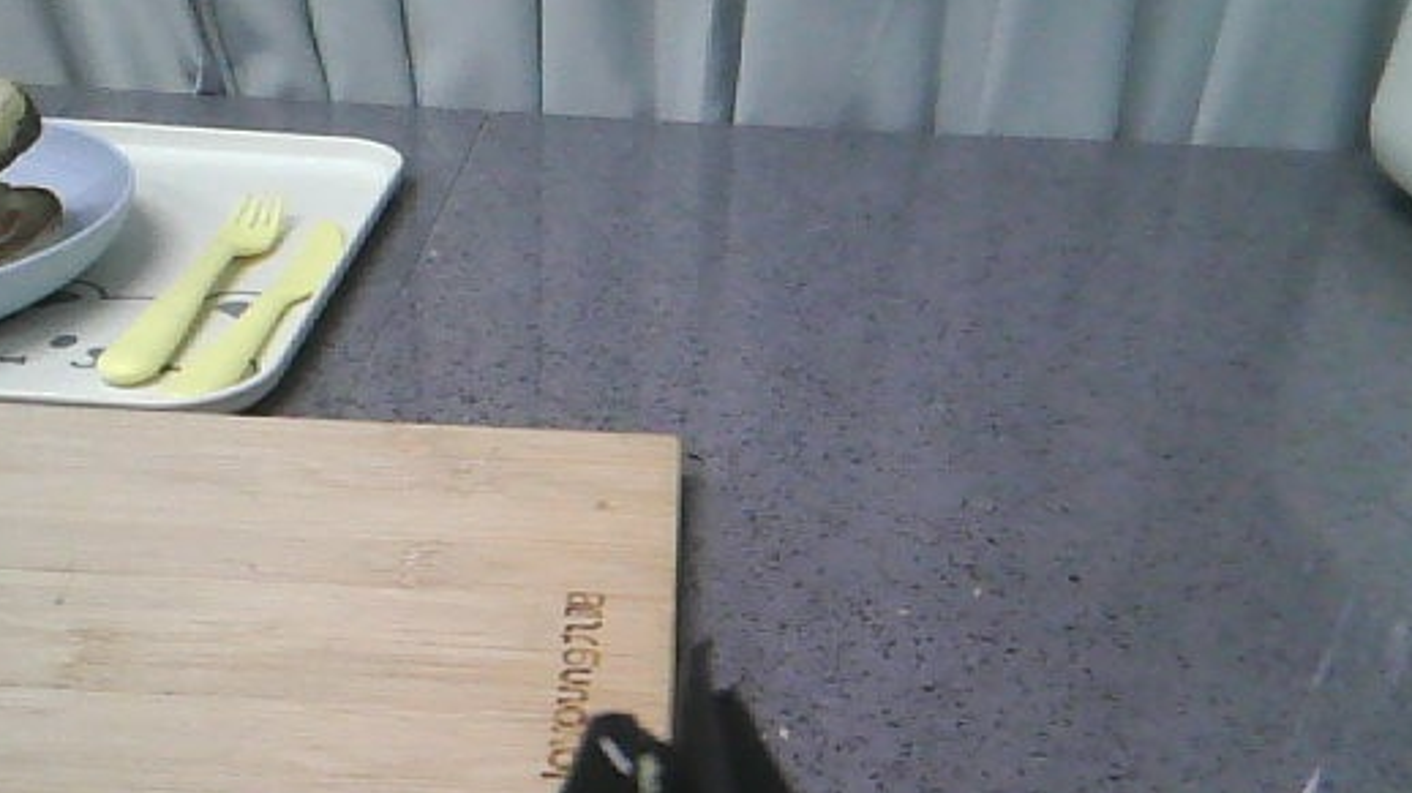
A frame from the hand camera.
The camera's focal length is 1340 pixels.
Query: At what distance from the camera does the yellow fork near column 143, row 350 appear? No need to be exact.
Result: Its depth is about 0.48 meters.
